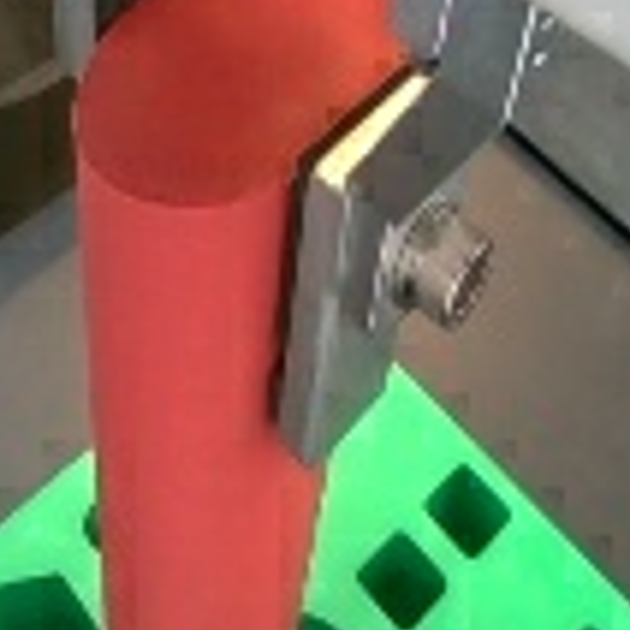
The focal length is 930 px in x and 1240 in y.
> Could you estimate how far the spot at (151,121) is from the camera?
~12.9 cm
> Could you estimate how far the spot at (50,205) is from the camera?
~53.2 cm
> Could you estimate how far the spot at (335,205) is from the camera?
~11.9 cm
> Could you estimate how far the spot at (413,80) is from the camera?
~13.0 cm
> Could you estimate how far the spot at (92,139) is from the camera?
~12.7 cm
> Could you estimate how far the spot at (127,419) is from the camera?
~14.3 cm
